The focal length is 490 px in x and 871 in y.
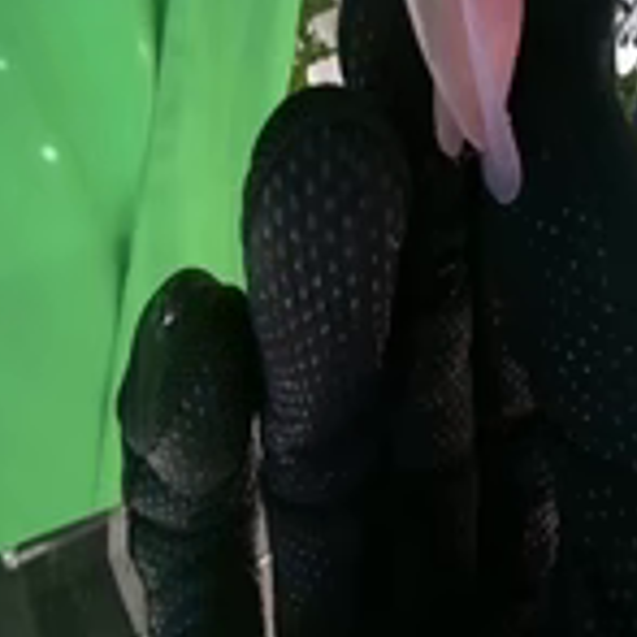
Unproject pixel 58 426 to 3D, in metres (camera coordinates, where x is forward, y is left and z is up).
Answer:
(1.192, 0.596, -0.141)

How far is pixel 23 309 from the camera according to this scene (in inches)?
42.02

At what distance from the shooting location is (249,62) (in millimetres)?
1209

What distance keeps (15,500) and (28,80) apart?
553mm

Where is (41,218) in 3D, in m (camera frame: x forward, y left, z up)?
(1.034, 0.549, 0.112)

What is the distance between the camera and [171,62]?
108.7cm

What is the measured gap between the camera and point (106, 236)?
3.699 feet

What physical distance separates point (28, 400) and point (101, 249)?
0.243 metres

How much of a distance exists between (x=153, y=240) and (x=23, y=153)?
270mm

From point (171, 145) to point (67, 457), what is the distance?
49.6cm

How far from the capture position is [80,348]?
3.842 ft

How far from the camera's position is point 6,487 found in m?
1.156

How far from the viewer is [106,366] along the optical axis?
4.017ft

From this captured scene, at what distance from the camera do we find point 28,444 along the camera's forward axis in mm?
1159
